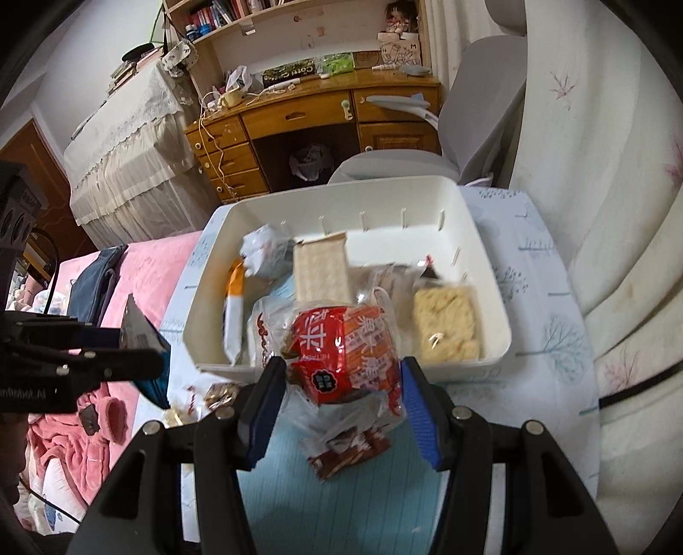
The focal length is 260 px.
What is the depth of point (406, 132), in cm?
91.6
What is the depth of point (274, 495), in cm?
21.7
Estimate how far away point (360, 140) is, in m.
0.981
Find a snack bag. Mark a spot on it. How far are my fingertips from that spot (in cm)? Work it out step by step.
Where the fingertips would meet: at (344, 366), depth ≈ 12.9 cm
Snack bag: at (345, 347), depth ≈ 10.2 cm
Forward = object depth − fingertip depth = 10.2 − 12.9 = -2.7 cm
Right of the fingertips ≈ 0.0 cm
Down from the fingertips ≈ -1.5 cm
Straight-line distance = √(forward² + right² + down²) = √((-2.7)² + 0.0² + (-1.5)²) = 3.1 cm
